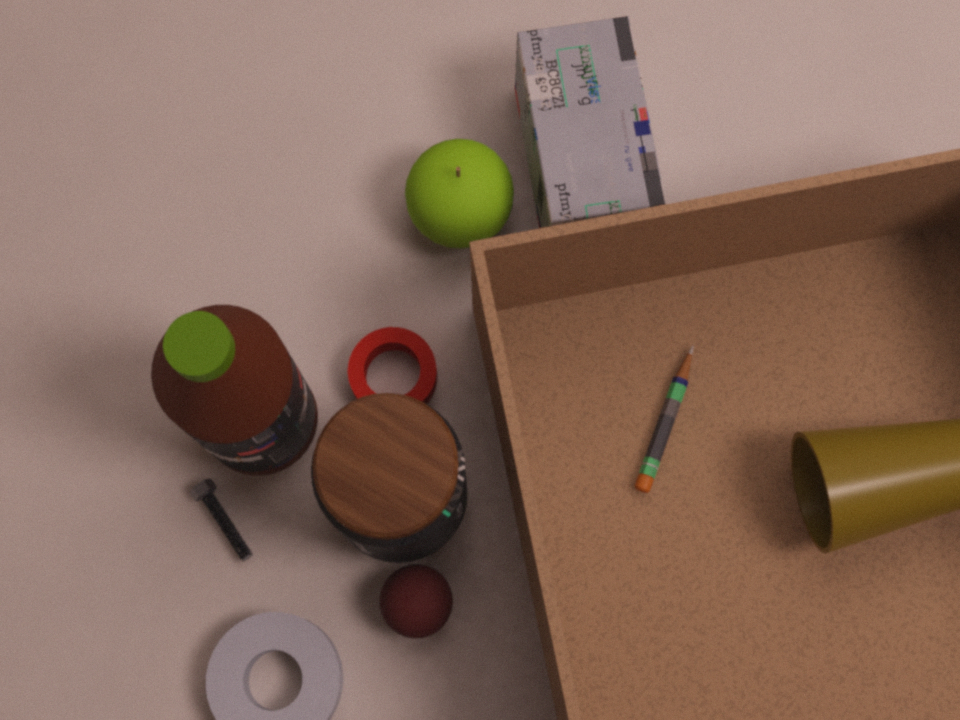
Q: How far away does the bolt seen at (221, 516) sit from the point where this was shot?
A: Looks like 76 cm.
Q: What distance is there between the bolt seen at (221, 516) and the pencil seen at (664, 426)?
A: About 25 cm.
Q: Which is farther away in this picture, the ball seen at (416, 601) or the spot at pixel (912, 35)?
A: That would be the spot at pixel (912, 35).
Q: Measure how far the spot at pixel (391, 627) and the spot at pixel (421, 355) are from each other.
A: Estimated: 15 cm.
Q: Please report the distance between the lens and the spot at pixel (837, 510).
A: Approximately 70 cm.
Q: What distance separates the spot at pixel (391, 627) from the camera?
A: Maybe 72 cm.
